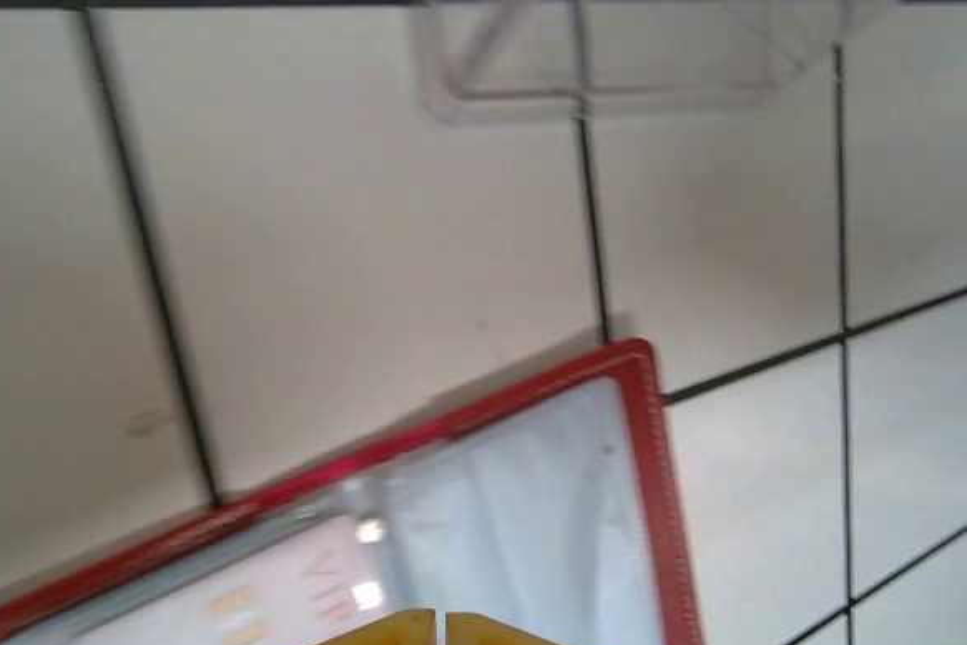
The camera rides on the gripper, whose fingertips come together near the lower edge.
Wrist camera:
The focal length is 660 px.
Would a 0.02 meters advance of the TCP along its approach vector fall short of the pale whitish VIP card at (308, 589)? Return a boolean.
true
Where's the pale whitish VIP card at (308, 589) relative to the claw, left or right?
left
